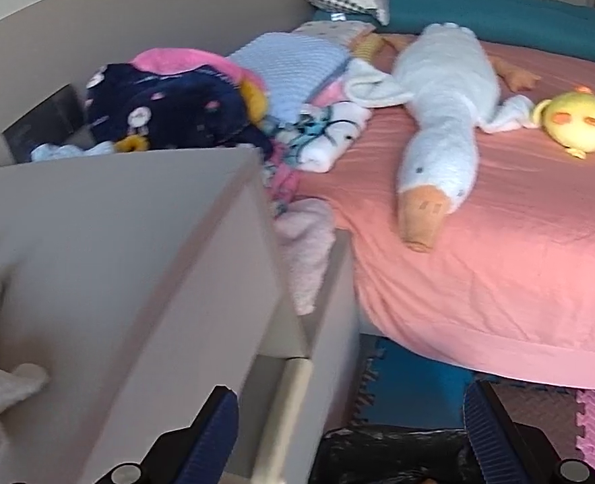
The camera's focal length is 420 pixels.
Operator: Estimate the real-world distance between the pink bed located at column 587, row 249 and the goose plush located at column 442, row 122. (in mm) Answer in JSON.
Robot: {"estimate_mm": 364}
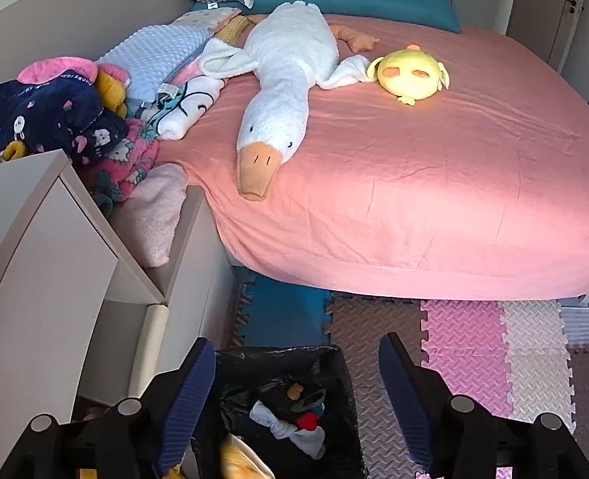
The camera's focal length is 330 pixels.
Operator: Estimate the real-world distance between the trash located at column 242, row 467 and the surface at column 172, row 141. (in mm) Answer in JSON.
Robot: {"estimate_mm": 769}
